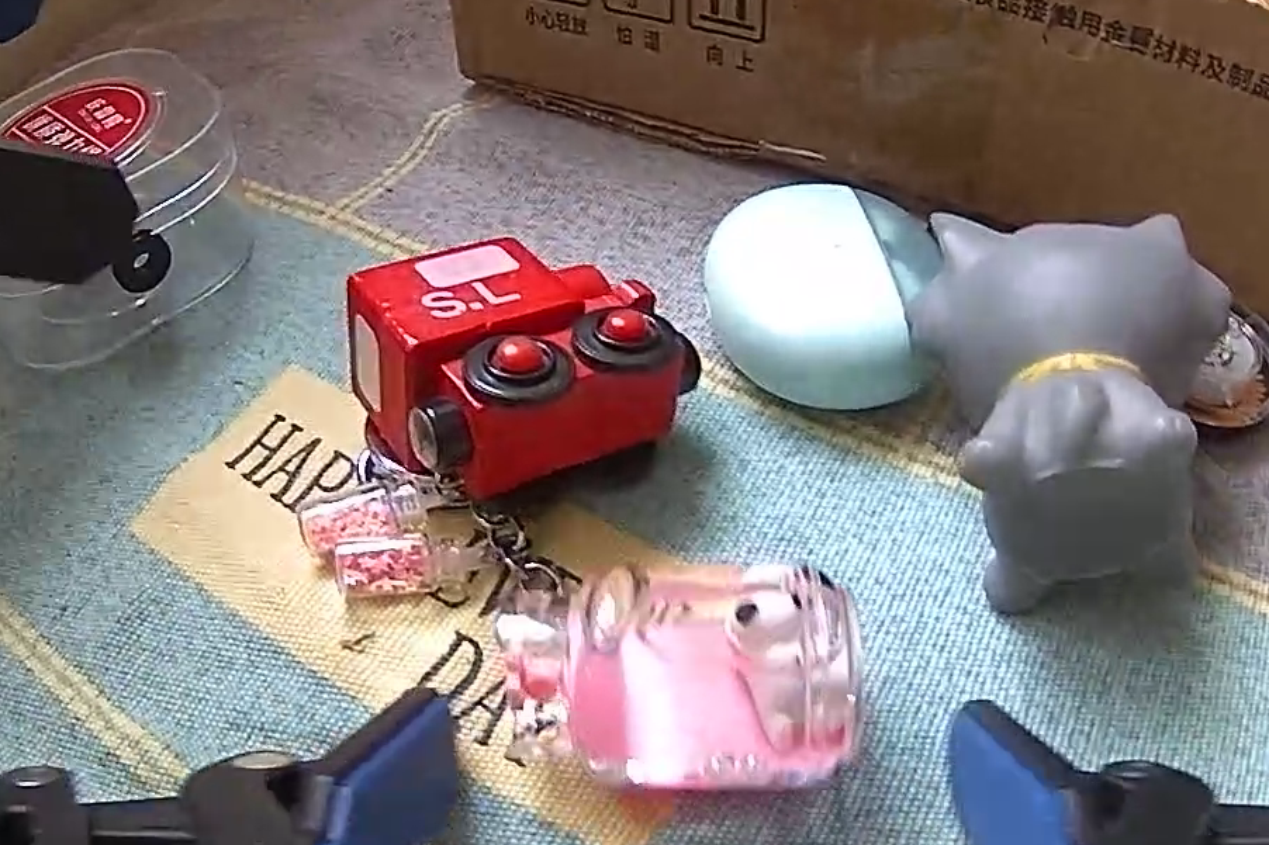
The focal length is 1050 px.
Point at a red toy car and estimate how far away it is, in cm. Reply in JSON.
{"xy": [494, 367], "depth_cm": 16.6}
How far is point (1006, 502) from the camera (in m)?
0.154
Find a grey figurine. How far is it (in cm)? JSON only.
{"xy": [1072, 342], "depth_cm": 16.6}
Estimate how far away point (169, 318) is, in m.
0.222
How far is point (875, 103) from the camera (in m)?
0.229
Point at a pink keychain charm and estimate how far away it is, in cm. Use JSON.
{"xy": [673, 678], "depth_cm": 12.9}
